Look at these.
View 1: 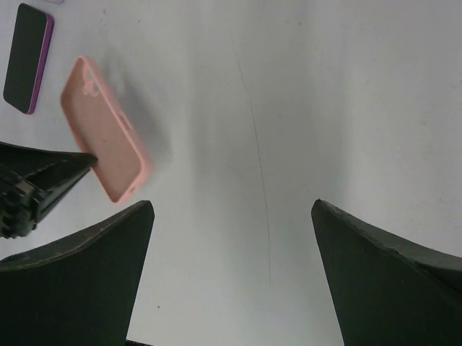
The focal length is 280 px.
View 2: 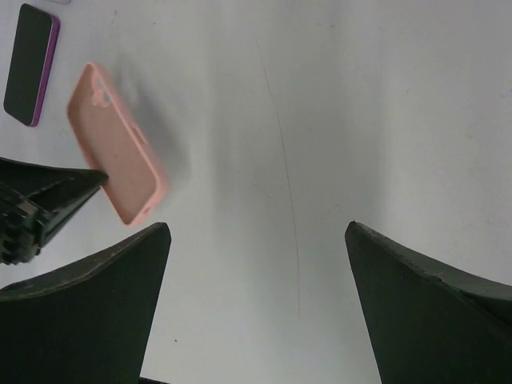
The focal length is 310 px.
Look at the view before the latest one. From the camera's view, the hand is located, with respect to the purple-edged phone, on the right.
